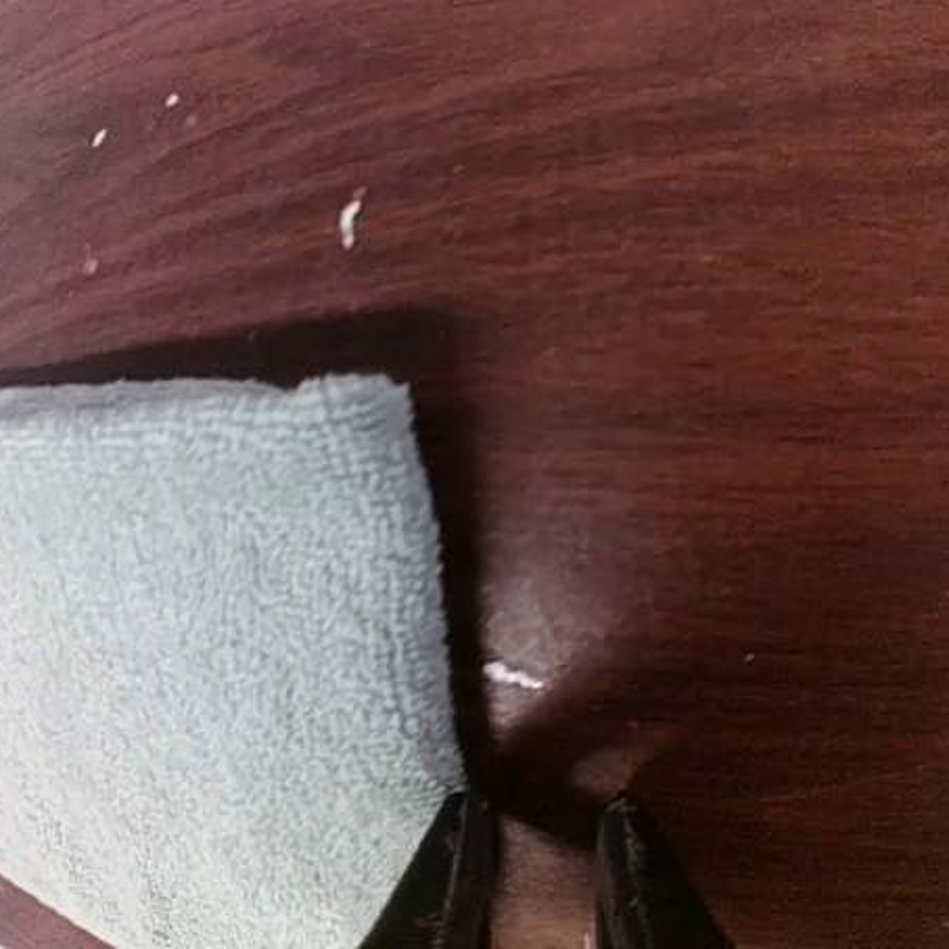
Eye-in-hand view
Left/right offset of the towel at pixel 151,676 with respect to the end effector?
That's 6.6 cm left.

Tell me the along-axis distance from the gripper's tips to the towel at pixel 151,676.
Roughly 1.7 cm ahead of the tips.

